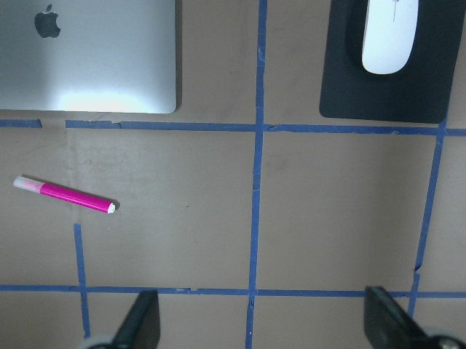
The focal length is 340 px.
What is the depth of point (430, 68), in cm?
42.0
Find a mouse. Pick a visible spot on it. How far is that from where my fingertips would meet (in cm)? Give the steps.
Where the fingertips would meet: pixel (259, 296), depth ≈ 16.0 cm
Mouse: pixel (391, 37), depth ≈ 39.4 cm
Forward = object depth − fingertip depth = 39.4 − 16.0 = 23.4 cm
Right of the fingertips ≈ 17.1 cm
Down from the fingertips ≈ -21.8 cm
Straight-line distance = √(forward² + right² + down²) = √(23.4² + 17.1² + (-21.8)²) = 36.3 cm
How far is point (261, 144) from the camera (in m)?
0.44
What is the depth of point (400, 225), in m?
0.47
